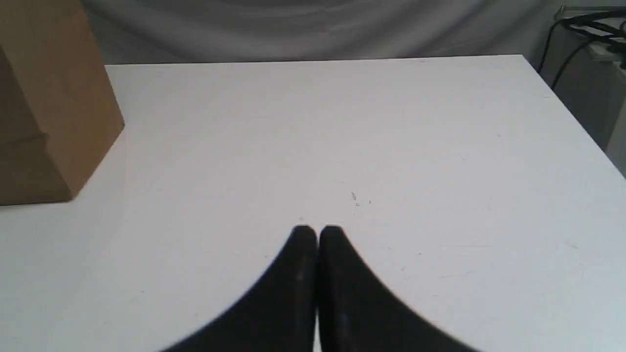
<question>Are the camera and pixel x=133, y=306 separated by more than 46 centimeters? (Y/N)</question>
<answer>N</answer>
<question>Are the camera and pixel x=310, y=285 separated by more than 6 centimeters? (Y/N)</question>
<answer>Y</answer>
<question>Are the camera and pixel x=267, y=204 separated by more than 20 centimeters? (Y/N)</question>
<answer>Y</answer>
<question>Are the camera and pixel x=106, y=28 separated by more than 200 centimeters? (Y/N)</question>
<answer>N</answer>
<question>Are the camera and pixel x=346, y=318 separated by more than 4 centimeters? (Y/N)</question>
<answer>Y</answer>
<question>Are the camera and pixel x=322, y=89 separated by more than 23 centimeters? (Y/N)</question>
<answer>Y</answer>
